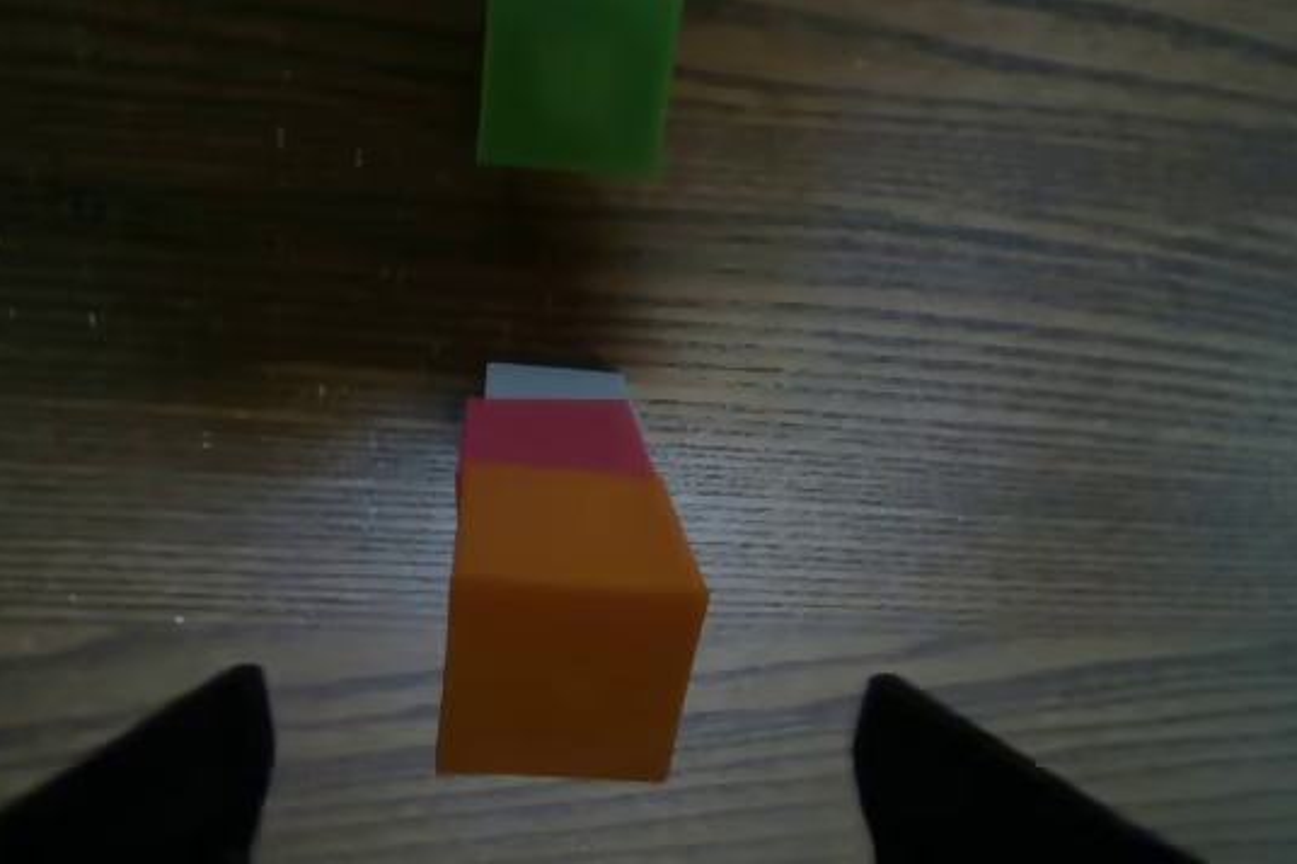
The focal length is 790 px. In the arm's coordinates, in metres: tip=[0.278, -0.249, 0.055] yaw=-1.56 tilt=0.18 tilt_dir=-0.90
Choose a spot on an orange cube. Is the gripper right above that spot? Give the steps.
Orange cube: at (579, 598)
Spot straight below the gripper: (555, 720)
Error right in the picture ≈ 0.002 m
Error up in the picture ≈ 0.022 m
Picture right, in the arm's axes = (cos(yaw), sin(yaw)) = (cos(-1.56), sin(-1.56)) = (0.011, -1.000)
Picture up, in the arm's axes = (-sin(yaw), cos(yaw)) = (1.000, 0.011)
Move = error right · picture right + error up · picture up = 0.002 · (0.011, -1.000) + 0.022 · (1.000, 0.011) = (0.022, -0.002) m
Goal = tip + move = (0.278, -0.249) + (0.022, -0.002) = (0.300, -0.251) m
Distance to move = √(0.022² + (-0.002)²) = 0.022 m
Lined up (within 0.02 m)? 0.022 ≥ 0.02, so no
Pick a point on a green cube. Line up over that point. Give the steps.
Green cube: at (579, 44)
Spot straight below the gripper: (555, 720)
Error right in the picture ≈ 0.007 m
Error up in the picture ≈ 0.079 m
Picture right, in the arm's axes = (cos(yaw), sin(yaw)) = (cos(-1.56), sin(-1.56)) = (0.011, -1.000)
Picture up, in the arm's axes = (-sin(yaw), cos(yaw)) = (1.000, 0.011)
Move = error right · picture right + error up · picture up = 0.007 · (0.011, -1.000) + 0.079 · (1.000, 0.011) = (0.079, -0.006) m
Goal = tip + move = (0.278, -0.249) + (0.079, -0.006) = (0.357, -0.255) m
Distance to move = √(0.079² + (-0.006)²) = 0.079 m
Already lined up (within 0.02 m)? 0.079 ≥ 0.02, so no
